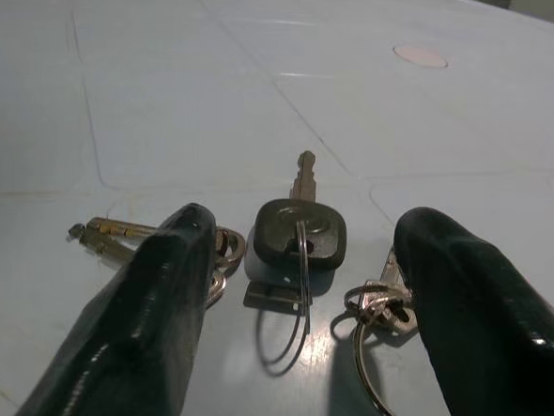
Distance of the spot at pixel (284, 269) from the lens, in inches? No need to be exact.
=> Roughly 5 in from the viewpoint.
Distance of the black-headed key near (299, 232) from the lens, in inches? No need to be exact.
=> Roughly 5 in from the viewpoint.
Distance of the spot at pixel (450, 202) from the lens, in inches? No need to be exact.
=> Roughly 7 in from the viewpoint.
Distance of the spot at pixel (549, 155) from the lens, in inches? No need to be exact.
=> Roughly 9 in from the viewpoint.
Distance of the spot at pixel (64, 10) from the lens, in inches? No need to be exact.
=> Roughly 11 in from the viewpoint.
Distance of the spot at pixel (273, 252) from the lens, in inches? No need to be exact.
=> Roughly 5 in from the viewpoint.
